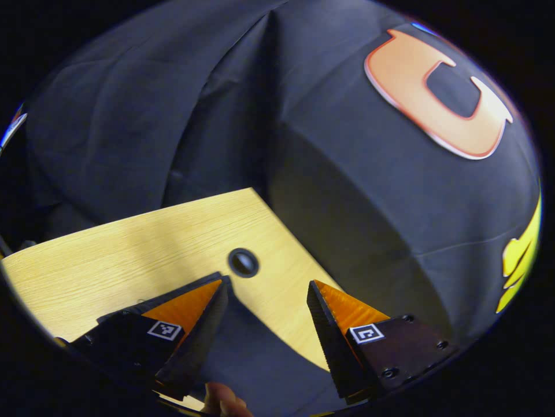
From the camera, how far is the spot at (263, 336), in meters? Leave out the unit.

0.198

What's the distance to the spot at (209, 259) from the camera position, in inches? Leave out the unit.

10.0

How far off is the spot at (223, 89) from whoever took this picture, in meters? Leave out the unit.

0.339

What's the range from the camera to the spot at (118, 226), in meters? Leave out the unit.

0.193

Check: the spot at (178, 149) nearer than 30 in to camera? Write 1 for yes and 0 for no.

1

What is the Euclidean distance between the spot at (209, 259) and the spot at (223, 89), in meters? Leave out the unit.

0.416

